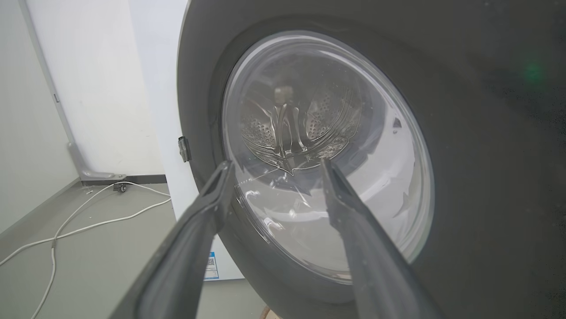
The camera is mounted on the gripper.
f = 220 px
Where along the depth axis is the spot at pixel (238, 282), counting from the camera?
24.8 inches.
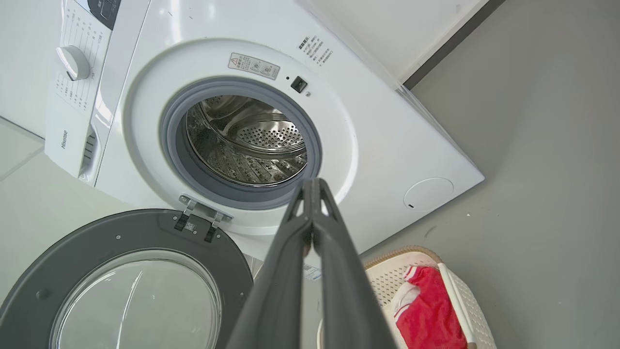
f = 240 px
Where along the depth axis is the spot at pixel (238, 304), counting from the camera?
22.3 inches.
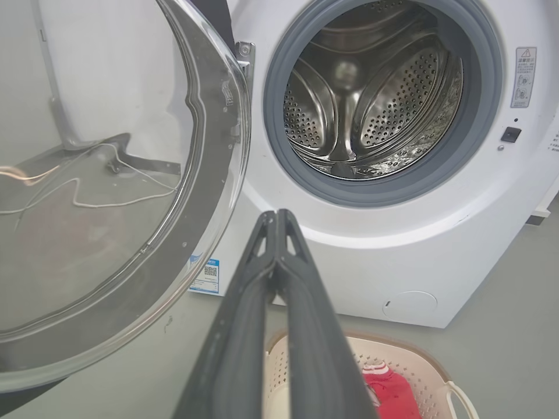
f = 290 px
Where along the depth axis is the spot at pixel (478, 170), counting from the camera?
17.9 inches.
